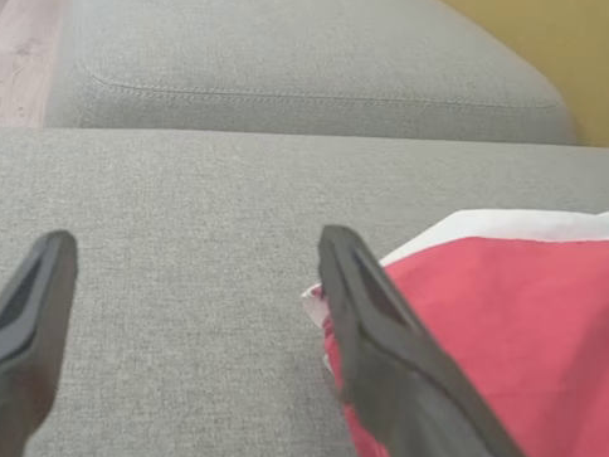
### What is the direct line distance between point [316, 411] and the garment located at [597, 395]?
I'd say 89 mm.

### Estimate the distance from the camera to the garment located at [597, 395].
Somewhere near 201 mm.

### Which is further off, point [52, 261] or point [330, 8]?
point [330, 8]

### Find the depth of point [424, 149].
457 mm.

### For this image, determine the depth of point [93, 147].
Close to 377 mm.

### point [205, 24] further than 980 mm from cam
No.

